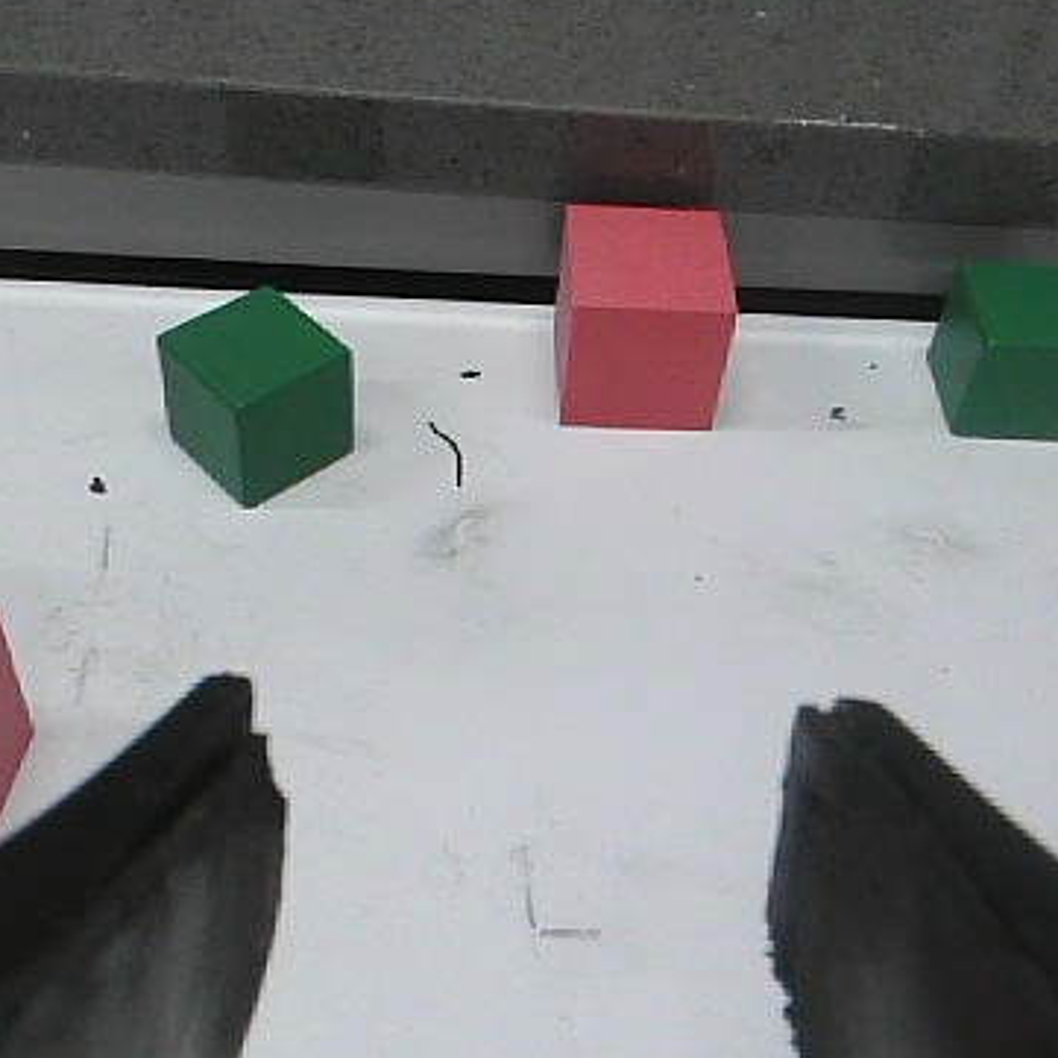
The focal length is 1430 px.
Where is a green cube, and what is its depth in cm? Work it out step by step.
Location: (256, 379)
Edge pixels: (218, 309), (302, 477)
Size in pixels = √((302 - 218)² + (477 - 309)²) = 188 px
True size ≈ 6.5 cm
Distance = focal length · true size / size in pixels = 1430 · 6.5 / 188 = 49.4 cm
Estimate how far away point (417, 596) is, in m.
0.481
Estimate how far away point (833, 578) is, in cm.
50.4
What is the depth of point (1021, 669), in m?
0.484
